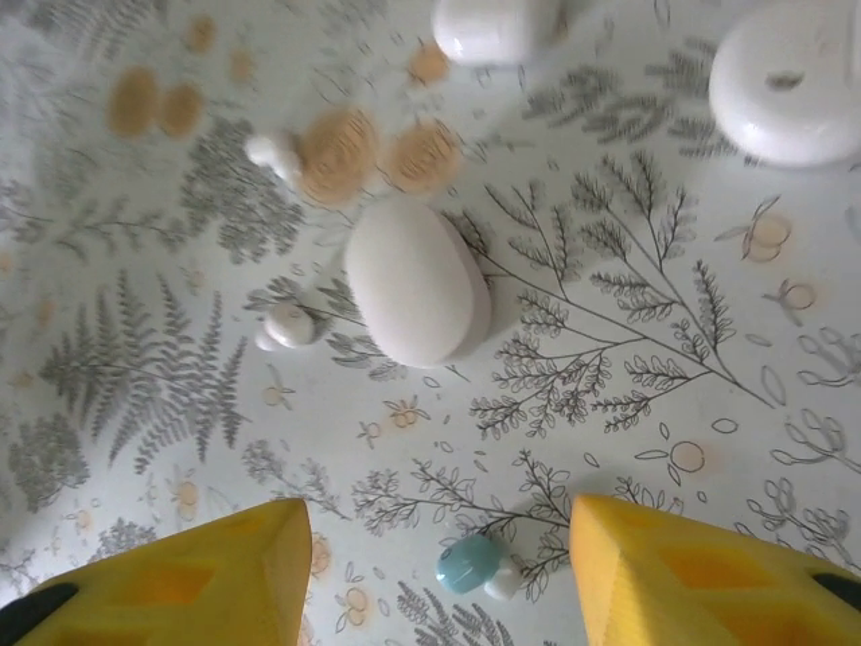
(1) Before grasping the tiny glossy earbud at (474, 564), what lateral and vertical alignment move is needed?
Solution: Slide 12 mm right and 69 mm down.
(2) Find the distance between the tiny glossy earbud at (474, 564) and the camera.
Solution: Roughly 167 mm from the viewpoint.
